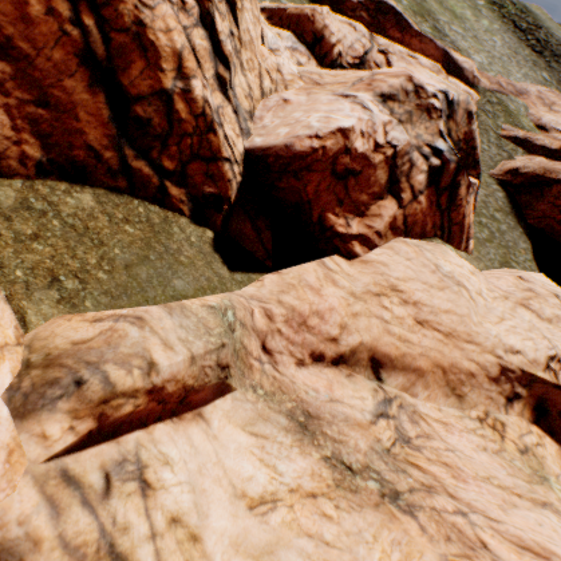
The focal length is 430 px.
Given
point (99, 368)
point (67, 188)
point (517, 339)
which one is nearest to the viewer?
point (99, 368)

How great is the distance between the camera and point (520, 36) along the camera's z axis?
59.1 meters

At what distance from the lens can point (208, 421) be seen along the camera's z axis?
456 inches

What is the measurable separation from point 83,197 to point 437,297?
548 inches

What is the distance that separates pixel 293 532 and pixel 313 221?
458 inches

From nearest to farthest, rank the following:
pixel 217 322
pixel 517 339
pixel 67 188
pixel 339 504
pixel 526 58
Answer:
pixel 339 504
pixel 217 322
pixel 67 188
pixel 517 339
pixel 526 58

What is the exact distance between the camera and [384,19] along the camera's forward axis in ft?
120

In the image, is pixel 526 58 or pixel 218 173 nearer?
pixel 218 173

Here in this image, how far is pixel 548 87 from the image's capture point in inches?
2137

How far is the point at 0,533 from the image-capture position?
7.17 meters

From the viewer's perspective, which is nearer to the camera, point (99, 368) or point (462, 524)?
point (99, 368)

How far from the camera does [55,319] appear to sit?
11.5 m

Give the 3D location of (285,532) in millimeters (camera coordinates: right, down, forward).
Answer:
(65, 5609, 9840)

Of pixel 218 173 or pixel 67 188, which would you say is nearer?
pixel 67 188

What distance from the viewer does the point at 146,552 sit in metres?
8.25

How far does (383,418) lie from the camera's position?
542 inches

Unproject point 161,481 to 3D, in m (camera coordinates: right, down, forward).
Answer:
(-2.72, 4.50, 9.55)

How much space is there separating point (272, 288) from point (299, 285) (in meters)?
1.02

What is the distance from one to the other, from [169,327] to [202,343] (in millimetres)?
1007

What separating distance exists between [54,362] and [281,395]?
6.89 metres

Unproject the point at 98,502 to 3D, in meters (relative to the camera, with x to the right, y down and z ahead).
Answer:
(-3.69, 4.46, 8.42)

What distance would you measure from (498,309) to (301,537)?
13.9 m

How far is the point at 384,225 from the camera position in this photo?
19180 millimetres
